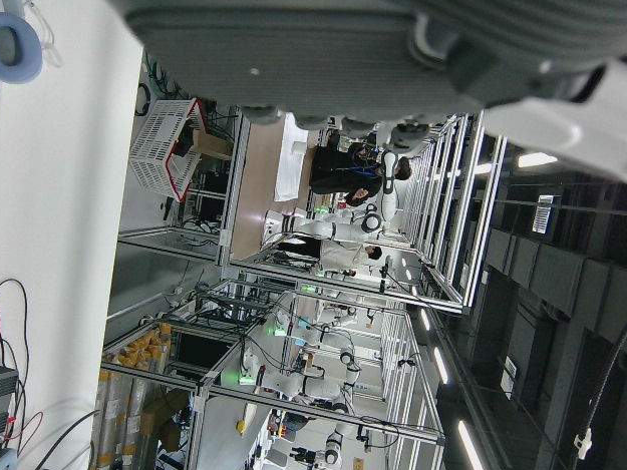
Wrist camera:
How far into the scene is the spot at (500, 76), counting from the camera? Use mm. around 87 mm
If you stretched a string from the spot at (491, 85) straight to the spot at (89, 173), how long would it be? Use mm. around 1021 mm
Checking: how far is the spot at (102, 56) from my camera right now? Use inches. around 37.3 in
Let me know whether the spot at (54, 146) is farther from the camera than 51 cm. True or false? true
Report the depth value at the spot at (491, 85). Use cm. around 8.9 cm
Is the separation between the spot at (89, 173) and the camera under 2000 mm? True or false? true
